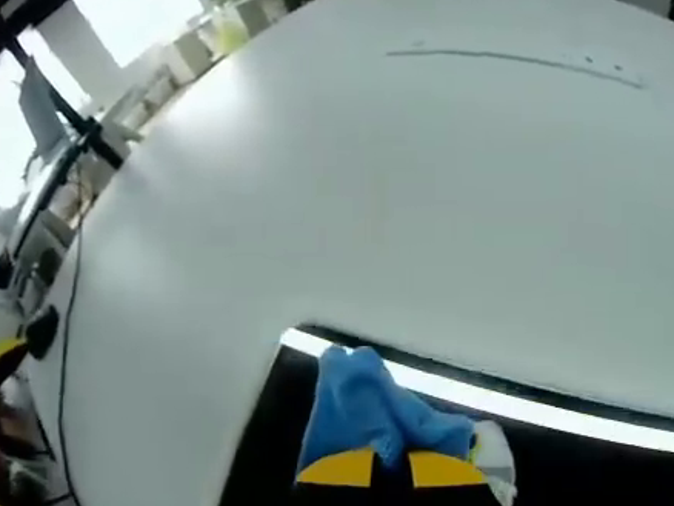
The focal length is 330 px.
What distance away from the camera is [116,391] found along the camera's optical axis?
0.210 m

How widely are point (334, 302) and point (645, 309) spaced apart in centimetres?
17.1

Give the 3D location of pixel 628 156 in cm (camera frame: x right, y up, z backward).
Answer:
(20.5, 8.4, -15.8)

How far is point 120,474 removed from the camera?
0.547 feet

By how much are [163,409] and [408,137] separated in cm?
26.3

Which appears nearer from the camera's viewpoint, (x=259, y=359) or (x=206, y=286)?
(x=259, y=359)

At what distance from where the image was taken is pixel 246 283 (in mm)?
209

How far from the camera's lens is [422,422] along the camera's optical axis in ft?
0.328

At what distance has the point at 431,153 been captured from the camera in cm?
21.5

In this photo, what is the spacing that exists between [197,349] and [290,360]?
7.7 cm

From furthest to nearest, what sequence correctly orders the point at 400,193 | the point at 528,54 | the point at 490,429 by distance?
the point at 528,54 > the point at 400,193 > the point at 490,429

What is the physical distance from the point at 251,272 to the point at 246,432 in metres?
0.103

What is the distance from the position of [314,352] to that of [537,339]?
0.110m

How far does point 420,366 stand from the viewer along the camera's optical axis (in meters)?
0.136

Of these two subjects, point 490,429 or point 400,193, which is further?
point 400,193

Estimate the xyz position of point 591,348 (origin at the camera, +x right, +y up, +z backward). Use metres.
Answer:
(0.118, -0.040, -0.112)

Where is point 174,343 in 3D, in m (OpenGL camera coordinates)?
(-0.119, -0.060, -0.208)

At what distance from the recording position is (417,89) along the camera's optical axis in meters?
0.270

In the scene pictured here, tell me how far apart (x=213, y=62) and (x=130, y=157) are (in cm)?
435.7

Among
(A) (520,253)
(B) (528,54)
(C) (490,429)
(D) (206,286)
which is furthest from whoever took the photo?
(B) (528,54)

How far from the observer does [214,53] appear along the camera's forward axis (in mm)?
3717

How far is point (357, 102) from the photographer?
288 millimetres

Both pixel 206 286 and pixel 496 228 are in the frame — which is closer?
pixel 496 228
